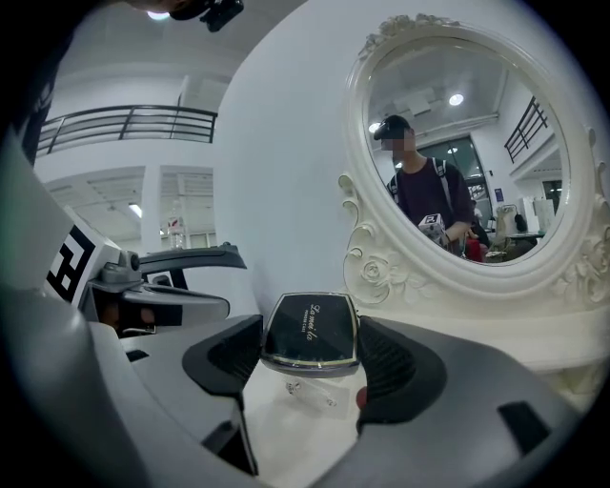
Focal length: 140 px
the depth at the spot at pixel (367, 213)? Tell me briefly. Answer: The depth is 29.5 cm.
I want to know how far the spot at pixel (288, 115) is from the camera. Tell me briefly. Answer: Approximately 46.7 cm.
Length of the straight line joining the spot at pixel (261, 329) and the spot at pixel (367, 213)? Tell me briefly. Answer: Around 29.2 cm, point to point.
Compute the depth of the spot at pixel (377, 151) in camera coordinates. Tell me briefly. Answer: The camera is 28.3 cm from the spot at pixel (377, 151).
